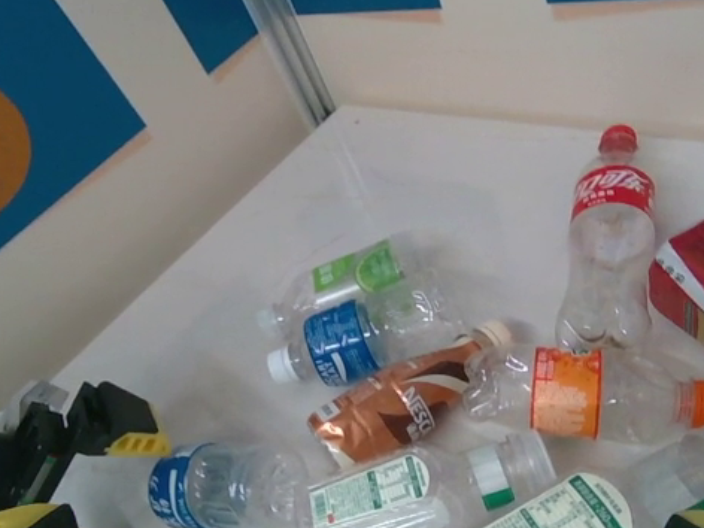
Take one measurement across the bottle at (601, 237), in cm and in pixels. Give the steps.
Real size ≈ 6.0 cm
Opposite edges: (571, 236), (654, 241)
Size in pixels = √((654 − 571)² + (241 − 236)²) = 83 px
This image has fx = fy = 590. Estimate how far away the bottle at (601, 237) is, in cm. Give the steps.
Distance from the camera = focal length × real size / size in pixels = 590 × 6.0 / 83 = 42.7 cm
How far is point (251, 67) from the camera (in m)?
0.80
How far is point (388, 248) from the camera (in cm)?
51.2
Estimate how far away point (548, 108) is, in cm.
61.7
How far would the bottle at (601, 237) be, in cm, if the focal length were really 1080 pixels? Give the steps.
Distance from the camera = focal length × real size / size in pixels = 1080 × 6.0 / 83 = 78.1 cm
